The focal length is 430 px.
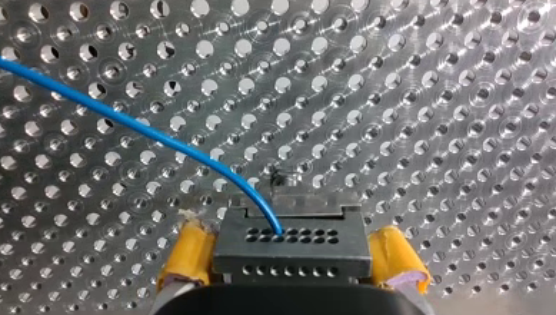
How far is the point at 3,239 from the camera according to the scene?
10.84 inches

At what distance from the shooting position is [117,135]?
248mm

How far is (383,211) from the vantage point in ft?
0.889

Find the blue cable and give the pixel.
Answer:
(146, 131)

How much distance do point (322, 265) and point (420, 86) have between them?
5.36 inches

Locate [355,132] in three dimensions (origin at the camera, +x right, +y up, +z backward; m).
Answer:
(0.045, 0.014, -0.249)

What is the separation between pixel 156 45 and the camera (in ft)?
0.748

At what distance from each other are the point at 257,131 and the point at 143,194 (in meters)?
0.081

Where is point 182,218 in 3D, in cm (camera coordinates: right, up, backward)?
(-6.0, -3.8, -27.1)

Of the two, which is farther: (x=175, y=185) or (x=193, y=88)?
(x=175, y=185)

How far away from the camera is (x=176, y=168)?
0.257 m

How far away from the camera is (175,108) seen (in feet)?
0.793

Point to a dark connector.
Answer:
[290, 242]

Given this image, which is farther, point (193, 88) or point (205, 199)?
point (205, 199)

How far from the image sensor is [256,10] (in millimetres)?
222

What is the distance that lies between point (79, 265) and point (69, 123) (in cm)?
9.8

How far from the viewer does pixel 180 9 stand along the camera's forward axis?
221 millimetres

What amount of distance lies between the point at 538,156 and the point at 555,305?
123mm

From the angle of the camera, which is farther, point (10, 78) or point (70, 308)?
point (70, 308)
